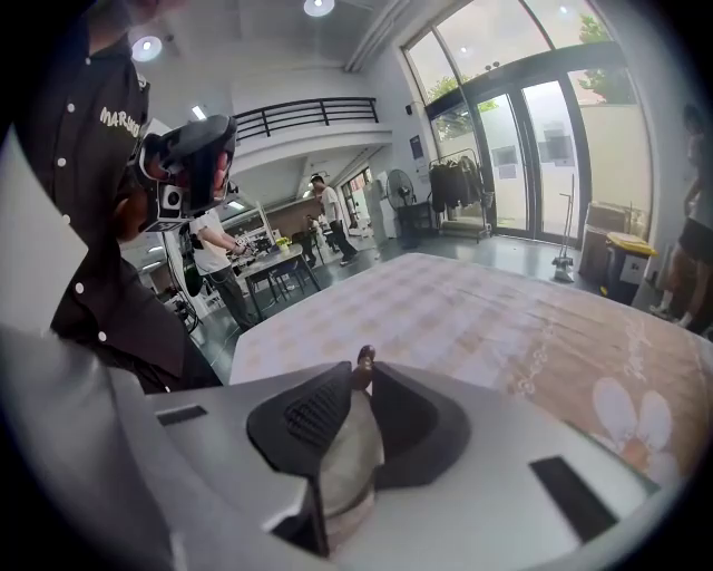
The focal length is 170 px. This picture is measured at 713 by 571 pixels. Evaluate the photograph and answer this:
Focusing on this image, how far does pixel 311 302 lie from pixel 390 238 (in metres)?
4.297

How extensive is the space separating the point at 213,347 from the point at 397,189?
4.111 meters

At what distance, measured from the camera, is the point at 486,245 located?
2246 mm

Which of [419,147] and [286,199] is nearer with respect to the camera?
[419,147]

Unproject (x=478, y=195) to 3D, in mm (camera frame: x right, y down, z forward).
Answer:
(1923, -1427, 2281)

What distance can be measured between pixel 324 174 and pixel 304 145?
85.67 inches

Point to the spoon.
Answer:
(363, 359)

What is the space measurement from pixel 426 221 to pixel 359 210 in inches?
107.73

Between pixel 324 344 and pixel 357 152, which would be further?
pixel 357 152

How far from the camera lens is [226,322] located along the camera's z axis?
263.9 cm

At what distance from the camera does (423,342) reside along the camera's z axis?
229 millimetres

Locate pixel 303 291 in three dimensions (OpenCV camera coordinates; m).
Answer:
(-0.972, 0.161, 2.699)

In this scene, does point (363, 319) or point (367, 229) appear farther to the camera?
point (367, 229)

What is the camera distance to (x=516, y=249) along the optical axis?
1871mm

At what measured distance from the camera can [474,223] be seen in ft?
8.682

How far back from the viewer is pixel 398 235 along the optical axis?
413.9 cm

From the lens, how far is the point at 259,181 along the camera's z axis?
3856 mm

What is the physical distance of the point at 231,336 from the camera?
2153mm
